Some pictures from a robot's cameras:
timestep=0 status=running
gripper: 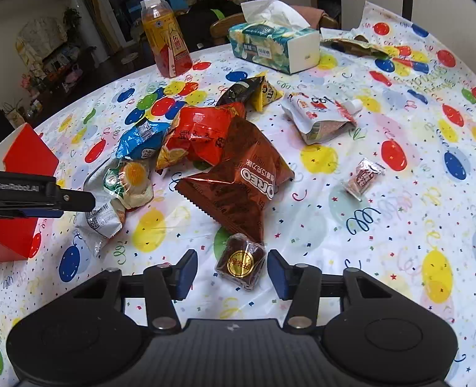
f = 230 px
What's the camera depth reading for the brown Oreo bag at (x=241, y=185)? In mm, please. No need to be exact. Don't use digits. one hundred sixty-five millimetres
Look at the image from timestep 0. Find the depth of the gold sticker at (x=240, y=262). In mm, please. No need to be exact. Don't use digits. one hundred sixty-one millimetres
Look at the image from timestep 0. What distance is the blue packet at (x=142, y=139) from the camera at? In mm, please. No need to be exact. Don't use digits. two hundred thirty-two millimetres
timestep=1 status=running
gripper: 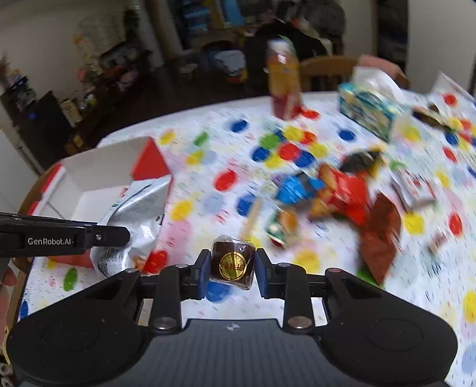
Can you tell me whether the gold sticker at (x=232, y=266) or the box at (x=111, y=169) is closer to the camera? the gold sticker
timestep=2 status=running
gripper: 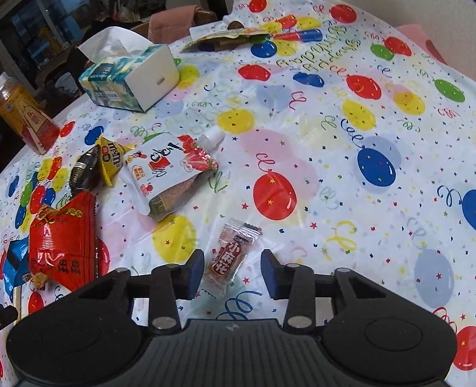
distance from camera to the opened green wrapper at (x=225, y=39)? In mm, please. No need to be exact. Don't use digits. three hundred thirty-four millimetres
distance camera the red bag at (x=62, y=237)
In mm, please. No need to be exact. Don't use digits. one hundred sixty-three millimetres
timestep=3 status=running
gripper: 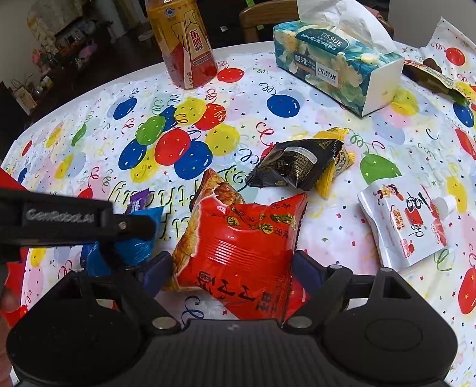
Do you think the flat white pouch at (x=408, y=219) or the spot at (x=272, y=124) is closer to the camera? the flat white pouch at (x=408, y=219)
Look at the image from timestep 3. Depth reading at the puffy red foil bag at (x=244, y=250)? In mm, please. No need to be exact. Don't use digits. one hundred twenty-seven millimetres
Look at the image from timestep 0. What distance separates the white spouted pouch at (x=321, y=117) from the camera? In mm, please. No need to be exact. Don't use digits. two hundred twenty-eight millimetres
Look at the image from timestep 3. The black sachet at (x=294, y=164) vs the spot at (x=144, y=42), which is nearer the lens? the black sachet at (x=294, y=164)
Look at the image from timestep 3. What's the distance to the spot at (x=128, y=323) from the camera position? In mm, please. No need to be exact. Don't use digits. fifty millimetres
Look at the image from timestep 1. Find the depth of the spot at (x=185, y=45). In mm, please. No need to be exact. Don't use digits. four thousand seventy-two millimetres
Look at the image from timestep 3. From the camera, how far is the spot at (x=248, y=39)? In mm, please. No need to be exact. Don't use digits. five hundred seventy-two millimetres
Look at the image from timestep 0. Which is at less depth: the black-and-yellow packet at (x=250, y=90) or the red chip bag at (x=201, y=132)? the red chip bag
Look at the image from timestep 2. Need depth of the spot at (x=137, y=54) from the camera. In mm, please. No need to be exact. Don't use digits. two hundred fifty millimetres
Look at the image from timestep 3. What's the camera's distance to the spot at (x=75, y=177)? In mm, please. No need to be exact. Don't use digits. two hundred sixty-one millimetres
